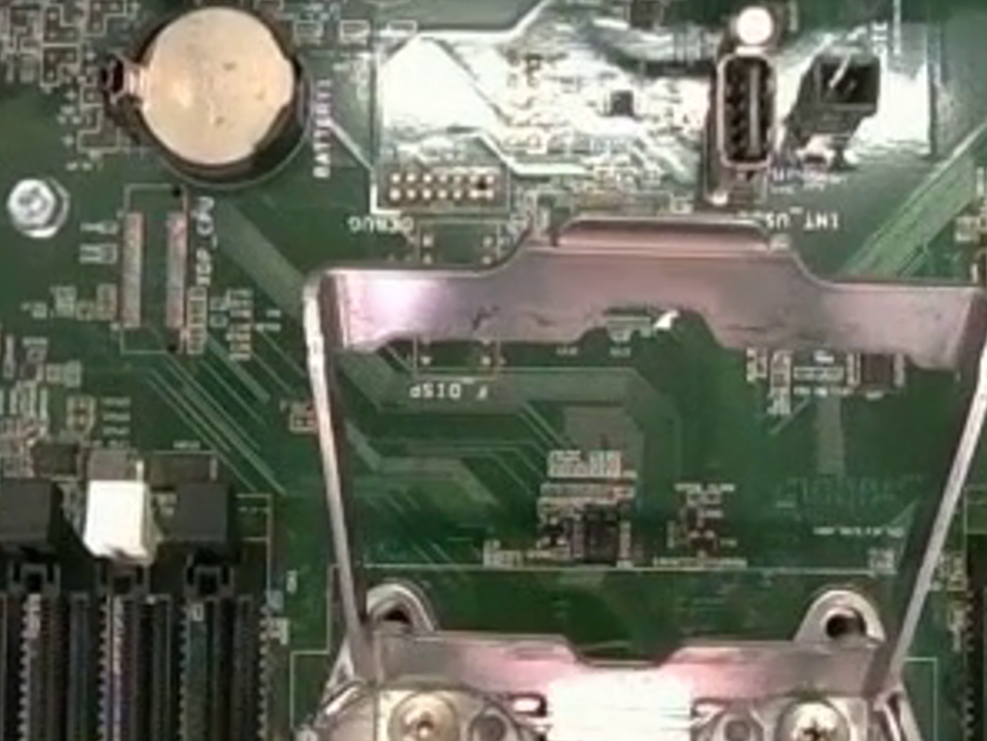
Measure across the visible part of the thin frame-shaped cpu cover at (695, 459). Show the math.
Actual span ≈ 7.9 cm
Opposite edges: (321, 449), (967, 467)
Span in the image = sqrt((967 - 321)^2 + (467 - 449)^2) = 646 px
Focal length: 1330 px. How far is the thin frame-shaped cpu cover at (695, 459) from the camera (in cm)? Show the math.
Distance = focal length * actual span / span in the image = 1330 * 7.9 / 646 = 16.3 cm
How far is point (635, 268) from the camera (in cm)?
16.4
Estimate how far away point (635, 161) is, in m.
0.168
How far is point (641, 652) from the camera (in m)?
0.164
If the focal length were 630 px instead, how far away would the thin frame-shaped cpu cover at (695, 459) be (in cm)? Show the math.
Distance = focal length * actual span / span in the image = 630 * 7.9 / 646 = 7.7 cm
